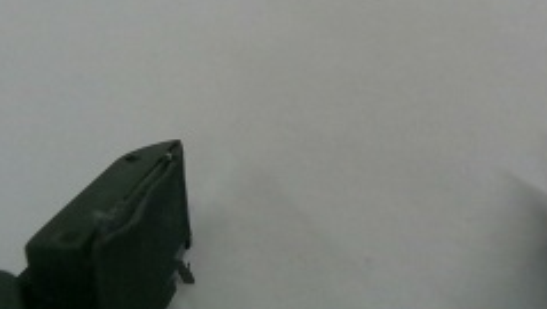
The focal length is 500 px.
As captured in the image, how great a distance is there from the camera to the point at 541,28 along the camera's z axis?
0.125 metres

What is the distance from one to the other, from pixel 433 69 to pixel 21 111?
102 mm

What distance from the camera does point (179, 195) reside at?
0.290ft

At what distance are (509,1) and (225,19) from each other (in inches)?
3.08

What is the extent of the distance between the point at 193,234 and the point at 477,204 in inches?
2.44

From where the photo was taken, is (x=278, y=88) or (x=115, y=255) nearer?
(x=115, y=255)

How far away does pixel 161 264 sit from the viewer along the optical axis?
3.15 inches

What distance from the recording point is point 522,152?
110 mm

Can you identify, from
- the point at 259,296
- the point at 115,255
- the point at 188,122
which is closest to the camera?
the point at 115,255

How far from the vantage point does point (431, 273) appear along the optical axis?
3.94 inches

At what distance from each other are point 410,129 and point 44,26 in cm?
10.1

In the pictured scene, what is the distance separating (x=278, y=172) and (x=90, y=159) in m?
0.044

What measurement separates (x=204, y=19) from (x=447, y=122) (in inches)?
2.75

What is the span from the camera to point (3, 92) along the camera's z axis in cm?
13.2

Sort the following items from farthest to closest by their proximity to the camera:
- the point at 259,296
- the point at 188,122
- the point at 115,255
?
the point at 188,122 > the point at 259,296 > the point at 115,255

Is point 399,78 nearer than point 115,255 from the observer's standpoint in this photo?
No

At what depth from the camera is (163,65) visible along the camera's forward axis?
0.131 metres

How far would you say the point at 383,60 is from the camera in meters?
0.125

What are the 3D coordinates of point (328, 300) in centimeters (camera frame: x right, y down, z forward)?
(1.1, 2.9, 10.0)

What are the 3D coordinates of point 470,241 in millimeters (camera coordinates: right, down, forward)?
(42, 19, 102)

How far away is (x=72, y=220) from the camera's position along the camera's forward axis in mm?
67

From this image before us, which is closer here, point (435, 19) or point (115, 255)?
point (115, 255)

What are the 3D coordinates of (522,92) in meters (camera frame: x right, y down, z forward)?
(0.062, -0.015, 0.117)
